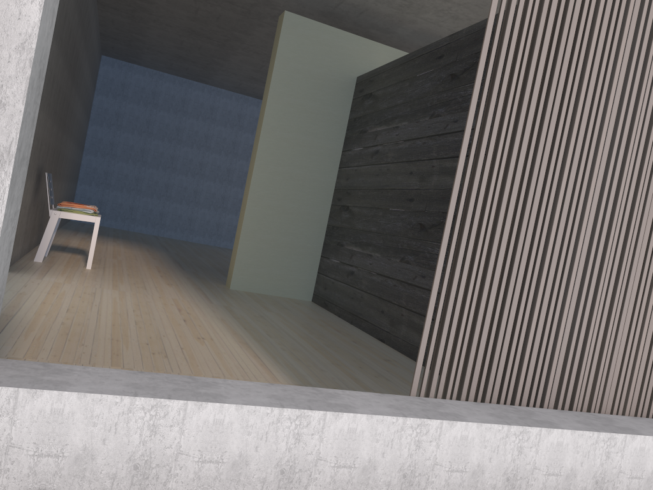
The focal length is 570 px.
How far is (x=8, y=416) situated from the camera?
112 cm

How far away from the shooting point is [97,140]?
9.38 metres

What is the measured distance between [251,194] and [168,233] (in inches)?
210

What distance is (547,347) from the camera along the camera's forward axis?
1860 millimetres

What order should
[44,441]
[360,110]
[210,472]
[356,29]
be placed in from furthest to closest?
1. [356,29]
2. [360,110]
3. [210,472]
4. [44,441]

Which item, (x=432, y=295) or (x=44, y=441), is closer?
(x=44, y=441)

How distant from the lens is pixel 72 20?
4.73 m

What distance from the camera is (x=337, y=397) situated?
1498 millimetres

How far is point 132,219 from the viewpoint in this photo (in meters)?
9.69

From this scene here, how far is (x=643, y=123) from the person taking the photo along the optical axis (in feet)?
6.30

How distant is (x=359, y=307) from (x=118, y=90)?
6973mm

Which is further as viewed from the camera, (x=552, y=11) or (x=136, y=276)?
(x=136, y=276)

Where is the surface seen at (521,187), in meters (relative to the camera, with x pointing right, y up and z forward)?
(0.61, 0.18, 1.76)

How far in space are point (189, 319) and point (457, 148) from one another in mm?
1937

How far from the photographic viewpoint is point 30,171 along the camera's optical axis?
4055mm

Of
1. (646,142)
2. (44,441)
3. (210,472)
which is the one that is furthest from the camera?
(646,142)

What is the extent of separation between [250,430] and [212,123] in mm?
9265

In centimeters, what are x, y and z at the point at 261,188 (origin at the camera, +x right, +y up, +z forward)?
(-58, 51, 507)

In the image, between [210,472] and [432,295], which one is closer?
[210,472]

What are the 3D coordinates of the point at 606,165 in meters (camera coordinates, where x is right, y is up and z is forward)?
(0.94, 0.27, 1.90)

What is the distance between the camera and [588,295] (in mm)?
1898

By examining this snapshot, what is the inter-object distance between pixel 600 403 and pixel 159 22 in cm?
665

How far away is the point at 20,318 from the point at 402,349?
2.21 meters
